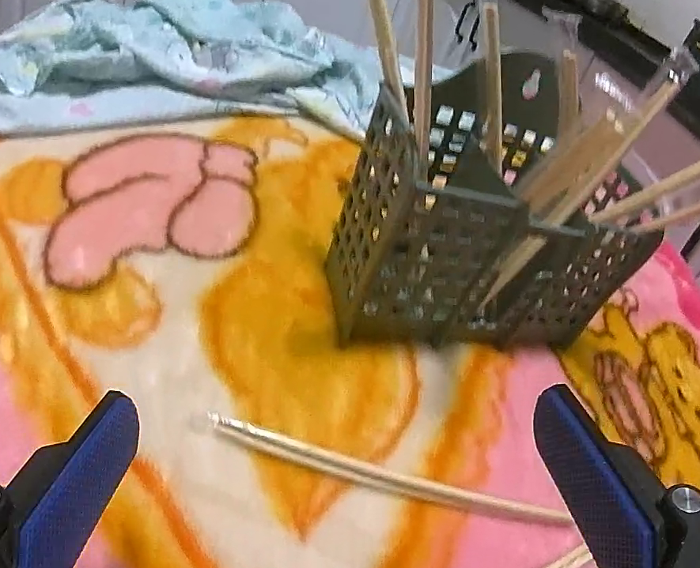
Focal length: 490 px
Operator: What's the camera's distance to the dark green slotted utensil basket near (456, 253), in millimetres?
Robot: 231 mm.
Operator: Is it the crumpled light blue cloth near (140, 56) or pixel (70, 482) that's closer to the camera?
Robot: Pixel (70, 482).
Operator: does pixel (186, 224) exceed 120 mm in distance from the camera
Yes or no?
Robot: Yes.
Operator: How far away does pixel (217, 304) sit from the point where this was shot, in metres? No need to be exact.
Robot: 0.26 m.
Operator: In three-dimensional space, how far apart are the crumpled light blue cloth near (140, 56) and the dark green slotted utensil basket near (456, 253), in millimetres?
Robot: 330 mm.
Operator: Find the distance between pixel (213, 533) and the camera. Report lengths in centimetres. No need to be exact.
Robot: 17 cm.
